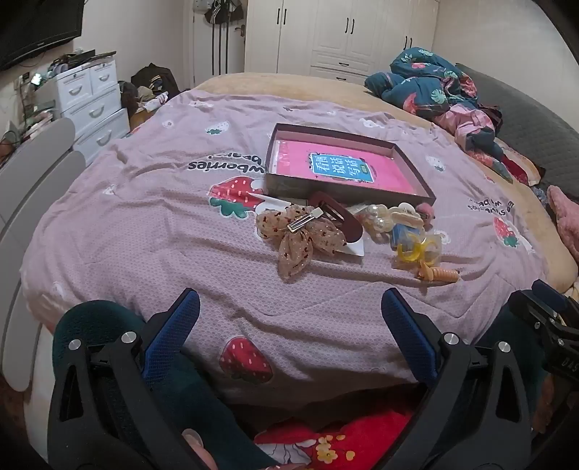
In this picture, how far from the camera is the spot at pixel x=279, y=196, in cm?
33.9
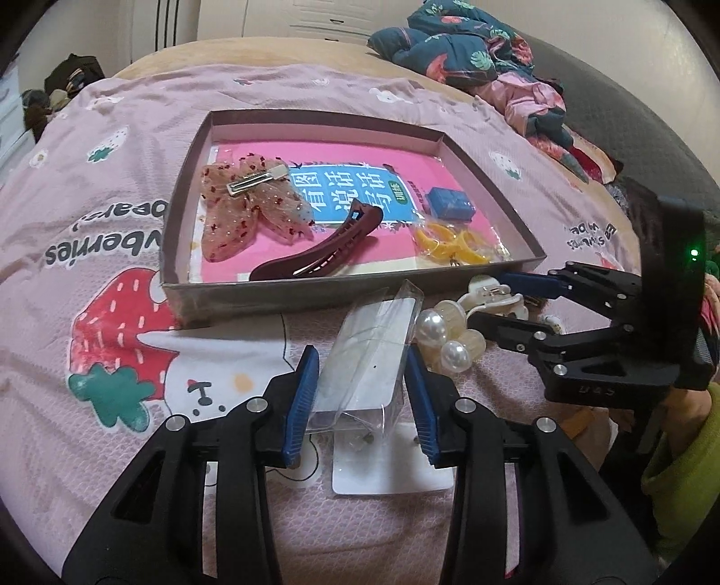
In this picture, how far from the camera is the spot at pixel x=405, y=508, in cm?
10.7
